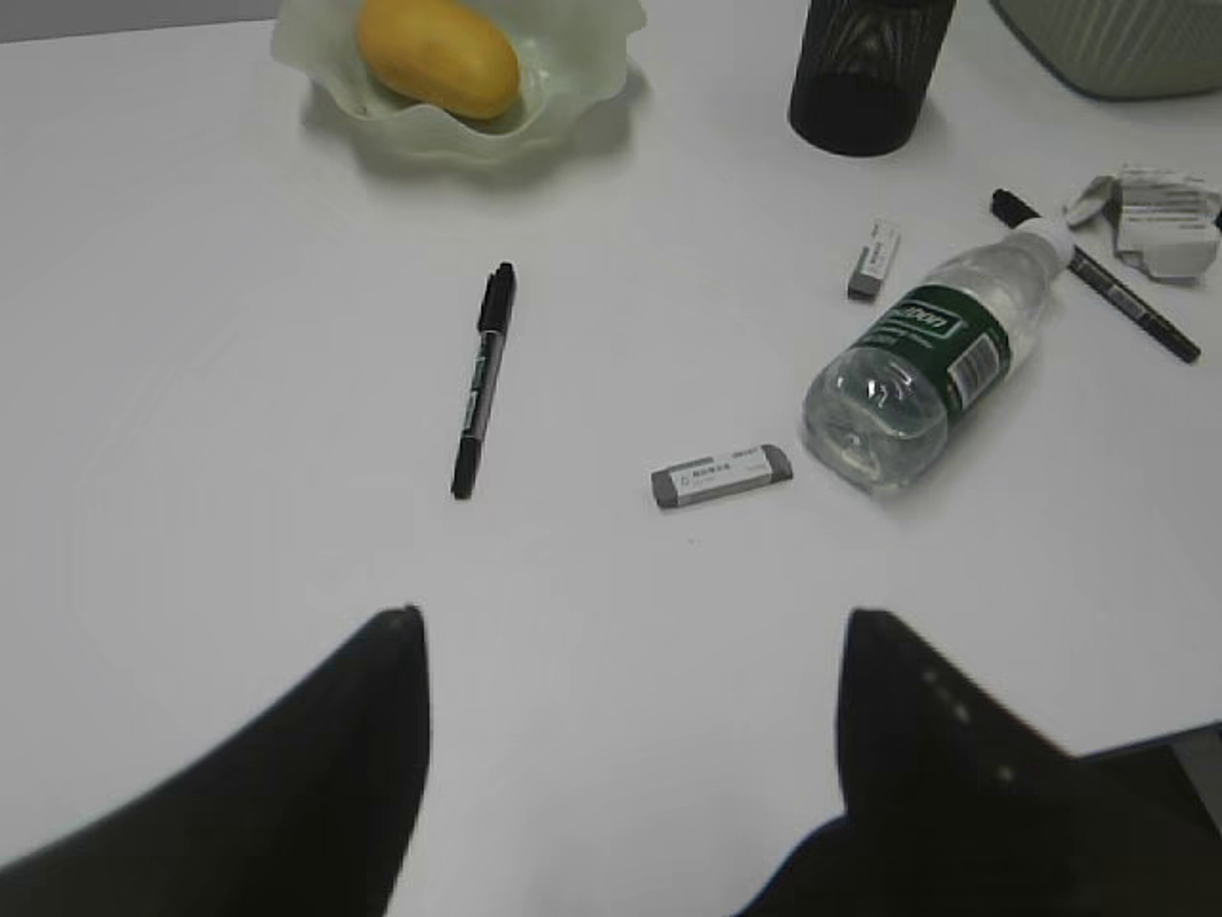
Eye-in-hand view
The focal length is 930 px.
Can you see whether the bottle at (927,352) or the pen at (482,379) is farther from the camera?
Looks like the pen.

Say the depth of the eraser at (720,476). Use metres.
0.412 m from the camera.

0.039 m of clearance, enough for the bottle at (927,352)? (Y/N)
N

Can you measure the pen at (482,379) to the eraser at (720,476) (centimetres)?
The distance is about 12.2 cm.

